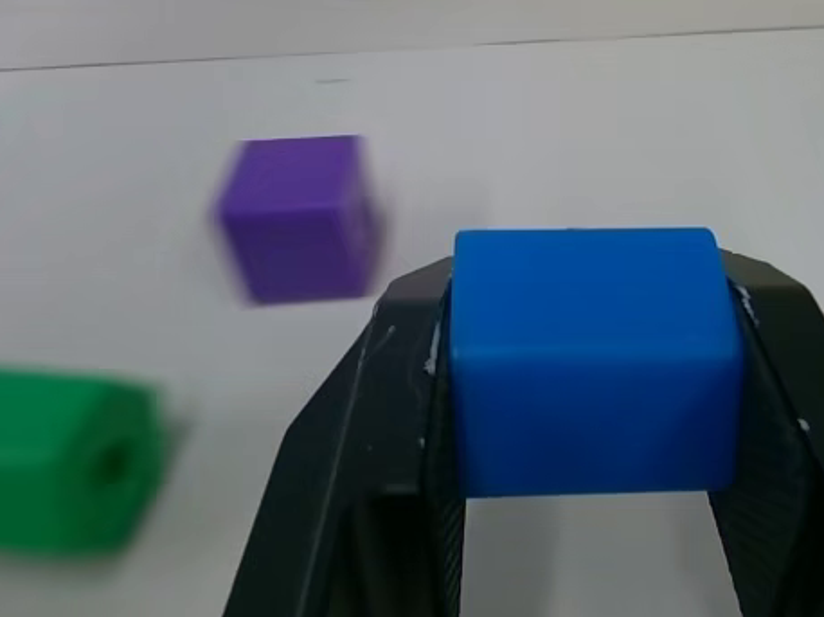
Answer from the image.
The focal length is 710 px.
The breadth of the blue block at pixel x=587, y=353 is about 2.8 cm.
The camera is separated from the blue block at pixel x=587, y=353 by 6.7 cm.
